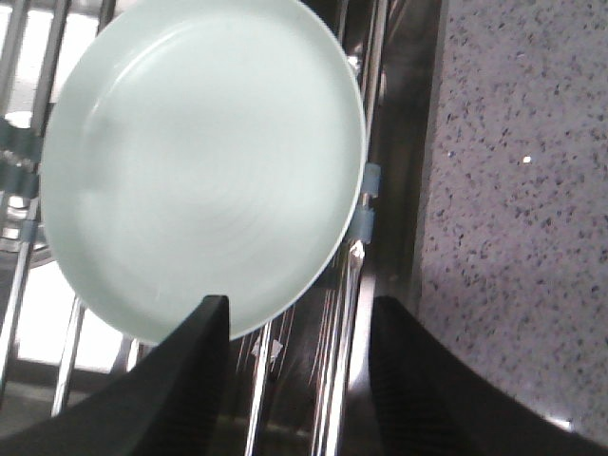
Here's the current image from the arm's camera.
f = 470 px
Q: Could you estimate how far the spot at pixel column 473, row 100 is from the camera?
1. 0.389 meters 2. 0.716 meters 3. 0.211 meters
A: 3. 0.211 meters
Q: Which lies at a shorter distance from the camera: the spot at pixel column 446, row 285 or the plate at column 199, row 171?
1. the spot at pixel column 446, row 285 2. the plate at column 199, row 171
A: 1. the spot at pixel column 446, row 285
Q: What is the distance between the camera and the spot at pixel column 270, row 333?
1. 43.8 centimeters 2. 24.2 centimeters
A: 2. 24.2 centimeters
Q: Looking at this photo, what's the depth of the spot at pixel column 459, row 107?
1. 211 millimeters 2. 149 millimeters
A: 1. 211 millimeters
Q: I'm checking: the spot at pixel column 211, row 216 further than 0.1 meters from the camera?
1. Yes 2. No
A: 1. Yes
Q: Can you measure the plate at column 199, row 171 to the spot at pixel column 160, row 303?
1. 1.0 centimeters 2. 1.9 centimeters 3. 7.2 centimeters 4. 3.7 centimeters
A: 3. 7.2 centimeters
